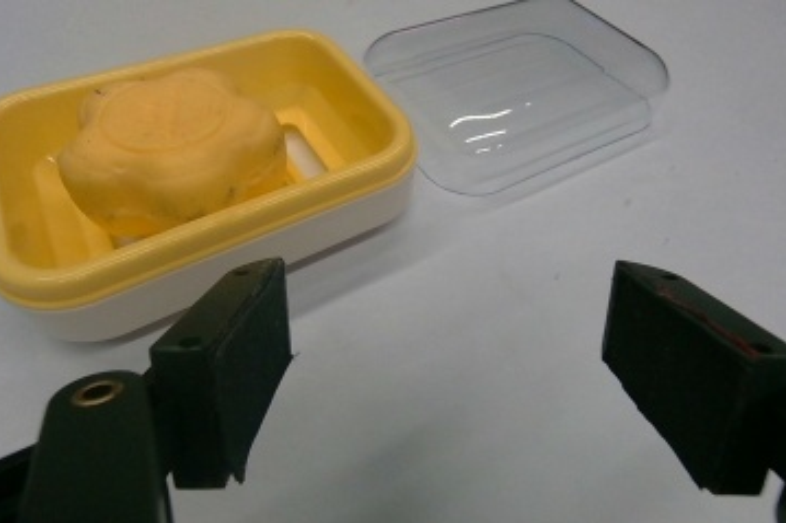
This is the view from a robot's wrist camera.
Input: What's the grasp width for the orange flower-shaped soap at (171, 136)?
a) 10.1 cm
b) 6.2 cm
c) 3.8 cm
Output: b
Input: Could you tell me how far apart the orange flower-shaped soap at (171, 136) and the yellow soap dish at (364, 110) really are?
a) 11.0 cm
b) 6.9 cm
Output: b
Input: For the orange flower-shaped soap at (171, 136) and the yellow soap dish at (364, 110), which is farther from the camera?
a) the yellow soap dish
b) the orange flower-shaped soap
Output: a
